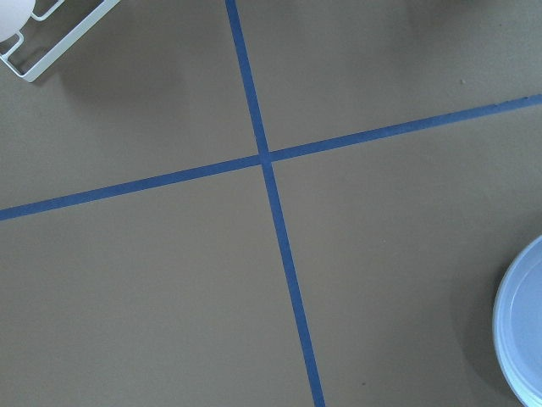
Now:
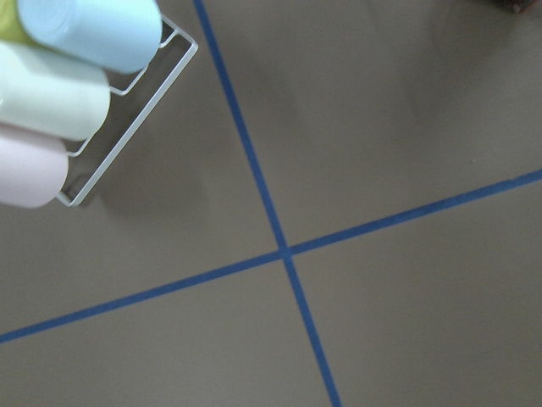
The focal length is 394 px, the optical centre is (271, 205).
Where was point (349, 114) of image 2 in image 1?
[346, 20]
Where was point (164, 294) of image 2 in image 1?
[123, 192]
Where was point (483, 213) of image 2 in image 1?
[468, 134]
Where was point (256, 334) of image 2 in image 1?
[224, 243]
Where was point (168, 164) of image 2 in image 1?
[144, 47]
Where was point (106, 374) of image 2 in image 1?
[40, 280]
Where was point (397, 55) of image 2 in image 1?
out of view
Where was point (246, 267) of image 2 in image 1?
[220, 169]
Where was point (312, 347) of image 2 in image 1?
[284, 261]
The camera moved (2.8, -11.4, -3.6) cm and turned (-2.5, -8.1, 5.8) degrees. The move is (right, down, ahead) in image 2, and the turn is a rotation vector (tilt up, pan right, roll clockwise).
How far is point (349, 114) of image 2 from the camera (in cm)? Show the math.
Same point in image 1: (346, 20)
Lens distortion: small
Without the rotation = (346, 20) rotated by (2.5, 8.1, -5.8) degrees = (387, -18)
Disparity in y = -18 - 114 = -132 px
Pixels from centre = -18 - 205 = -223 px
Depth = (focal length * move down - pixels from centre * move ahead) / disparity = (394 * (-11.4) - (-223) * (-3.6)) / (-132) = (-4491.6 - 802.8) / (-132) = -5294.4 / (-132) = 40.1 cm
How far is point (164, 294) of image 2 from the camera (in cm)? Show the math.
Same point in image 1: (123, 192)
Lens distortion: small
Without the rotation = (123, 192) rotated by (2.5, 8.1, -5.8) degrees = (182, 187)
Disparity in y = 187 - 294 = -107 px
Pixels from centre = 187 - 205 = -18 px
Depth = (focal length * move down - pixels from centre * move ahead) / disparity = (394 * (-11.4) - (-18) * (-3.6)) / (-107) = (-4491.6 - 64.8) / (-107) = -4556.4 / (-107) = 42.6 cm
